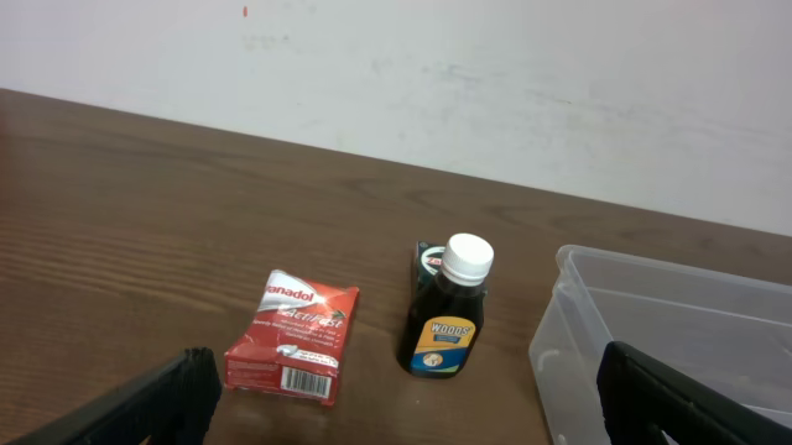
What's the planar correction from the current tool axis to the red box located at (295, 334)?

7cm left / 10cm down

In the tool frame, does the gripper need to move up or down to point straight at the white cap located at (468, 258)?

down

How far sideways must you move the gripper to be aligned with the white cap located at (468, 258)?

4cm right

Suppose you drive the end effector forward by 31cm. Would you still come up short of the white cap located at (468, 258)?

no

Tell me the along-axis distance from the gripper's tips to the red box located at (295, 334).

approximately 13cm

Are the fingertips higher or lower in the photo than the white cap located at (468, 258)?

lower

